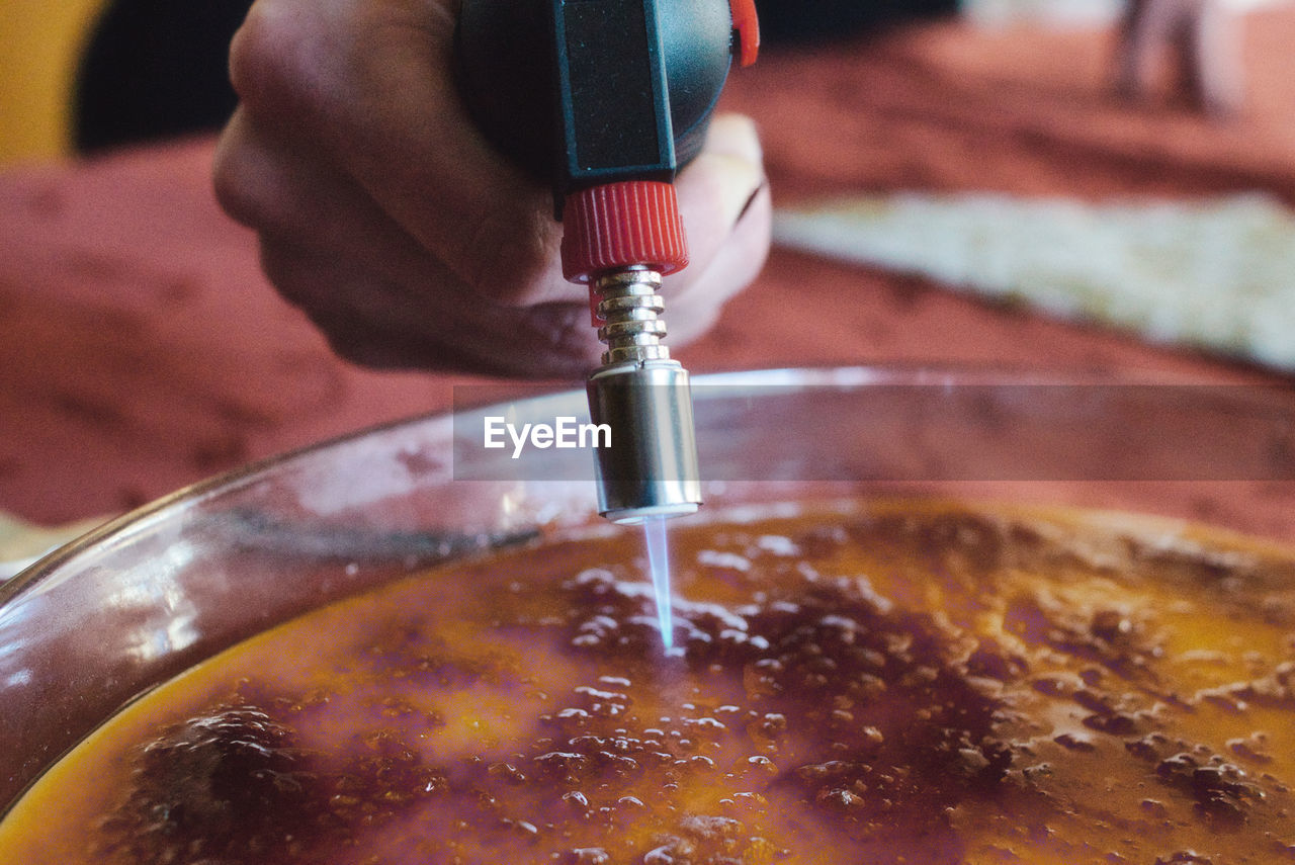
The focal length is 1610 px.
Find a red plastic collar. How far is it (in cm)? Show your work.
Position in the image: (622, 230)
Edges: (563, 240), (681, 221)
Apparent size = sqrt((681 - 563)^2 + (240 - 221)^2) = 120 px
Physical size ≈ 2.1 cm
Distance from the camera = focal length * physical size / apparent size = 1610 * 2.1 / 120 = 28.2 cm
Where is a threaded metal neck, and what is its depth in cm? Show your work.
Position in the image: (631, 315)
Edges: (625, 268), (636, 360)
Apparent size = sqrt((636 - 625)^2 + (360 - 268)^2) = 93 px
Physical size ≈ 1.6 cm
Distance from the camera = focal length * physical size / apparent size = 1610 * 1.6 / 93 = 27.7 cm
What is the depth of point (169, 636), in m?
0.36
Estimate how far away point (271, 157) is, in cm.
38.2
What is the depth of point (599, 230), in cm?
27.6
